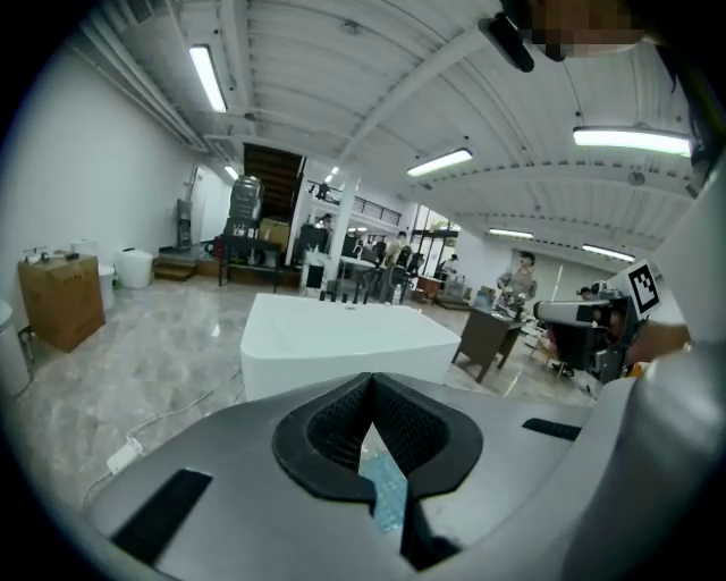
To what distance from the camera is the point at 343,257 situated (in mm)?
3719

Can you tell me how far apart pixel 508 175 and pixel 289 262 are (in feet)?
13.786

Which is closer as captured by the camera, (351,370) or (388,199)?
(351,370)

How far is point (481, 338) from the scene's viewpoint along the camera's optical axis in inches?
65.62

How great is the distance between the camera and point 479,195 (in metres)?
3.032

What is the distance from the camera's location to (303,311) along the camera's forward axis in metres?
1.104

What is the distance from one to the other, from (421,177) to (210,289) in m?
4.428

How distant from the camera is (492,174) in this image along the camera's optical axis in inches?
80.67

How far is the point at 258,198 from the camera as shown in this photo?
2.802 metres

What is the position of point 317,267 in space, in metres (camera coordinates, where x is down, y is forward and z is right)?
(-0.408, 2.974, -0.886)

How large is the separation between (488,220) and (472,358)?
394.1 centimetres

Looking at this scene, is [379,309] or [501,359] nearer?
[379,309]

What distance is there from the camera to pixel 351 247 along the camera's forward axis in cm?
378.1

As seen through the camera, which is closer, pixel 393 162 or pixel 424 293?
pixel 393 162

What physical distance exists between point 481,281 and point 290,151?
676.3 cm

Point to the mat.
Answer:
[386,491]

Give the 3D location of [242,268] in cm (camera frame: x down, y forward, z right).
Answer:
(-40.1, 275.1, -229.7)

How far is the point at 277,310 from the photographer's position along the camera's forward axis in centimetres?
101.2
